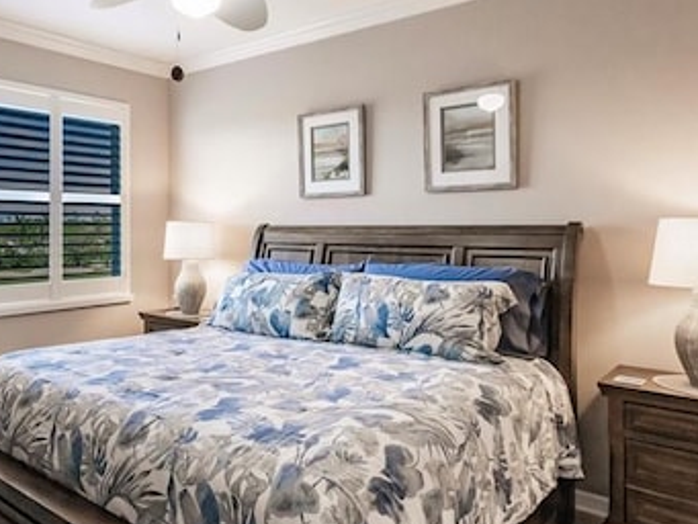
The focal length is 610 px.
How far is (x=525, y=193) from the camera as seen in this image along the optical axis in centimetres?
341

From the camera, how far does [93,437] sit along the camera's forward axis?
70.7 inches

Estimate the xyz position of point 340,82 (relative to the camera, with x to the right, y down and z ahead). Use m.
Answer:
(-0.08, -1.16, 3.95)

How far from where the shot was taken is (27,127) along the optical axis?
12.1 ft

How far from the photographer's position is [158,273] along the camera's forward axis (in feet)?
15.5

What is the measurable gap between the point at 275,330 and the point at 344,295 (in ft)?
1.35

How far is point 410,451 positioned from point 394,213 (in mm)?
2219

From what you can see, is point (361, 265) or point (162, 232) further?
point (162, 232)

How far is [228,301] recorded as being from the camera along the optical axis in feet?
11.2

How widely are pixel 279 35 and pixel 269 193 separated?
1.09 meters

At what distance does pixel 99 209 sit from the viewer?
423cm

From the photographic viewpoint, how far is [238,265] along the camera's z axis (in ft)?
14.6

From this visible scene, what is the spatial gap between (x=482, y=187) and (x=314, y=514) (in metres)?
2.43

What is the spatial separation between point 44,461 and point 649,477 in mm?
2327

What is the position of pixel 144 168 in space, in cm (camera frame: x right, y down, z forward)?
(-164, -74, 458)

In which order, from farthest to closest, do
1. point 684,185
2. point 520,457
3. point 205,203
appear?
point 205,203 → point 684,185 → point 520,457

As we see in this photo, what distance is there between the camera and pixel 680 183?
9.95 feet

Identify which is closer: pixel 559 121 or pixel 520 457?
pixel 520 457

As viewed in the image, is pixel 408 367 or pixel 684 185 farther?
pixel 684 185

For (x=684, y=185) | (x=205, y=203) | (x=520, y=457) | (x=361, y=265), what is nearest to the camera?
(x=520, y=457)

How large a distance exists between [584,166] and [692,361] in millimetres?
1027

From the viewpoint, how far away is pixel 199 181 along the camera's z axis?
15.2 feet

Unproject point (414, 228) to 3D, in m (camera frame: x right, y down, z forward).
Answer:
(0.34, -0.20, 3.60)
